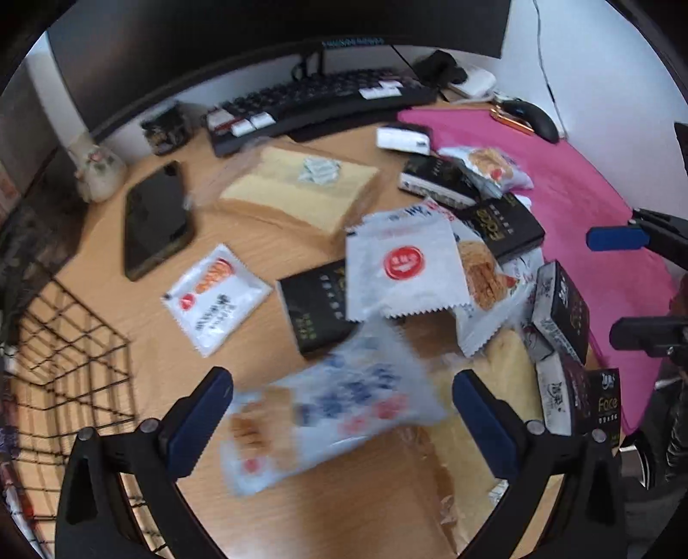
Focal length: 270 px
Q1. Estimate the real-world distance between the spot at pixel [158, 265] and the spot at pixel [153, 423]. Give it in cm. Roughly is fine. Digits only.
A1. 16

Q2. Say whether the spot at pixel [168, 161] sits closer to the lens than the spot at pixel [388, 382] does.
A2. No

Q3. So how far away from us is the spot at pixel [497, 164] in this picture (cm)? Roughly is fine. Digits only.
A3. 16

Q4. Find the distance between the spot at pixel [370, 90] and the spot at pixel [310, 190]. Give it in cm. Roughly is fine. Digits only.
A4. 21

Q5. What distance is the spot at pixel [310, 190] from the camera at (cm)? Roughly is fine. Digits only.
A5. 18

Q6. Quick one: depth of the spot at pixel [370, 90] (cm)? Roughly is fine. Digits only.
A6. 27

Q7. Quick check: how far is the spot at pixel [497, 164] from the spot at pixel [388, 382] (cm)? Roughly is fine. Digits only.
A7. 18

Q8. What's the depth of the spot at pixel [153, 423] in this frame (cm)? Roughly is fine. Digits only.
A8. 6

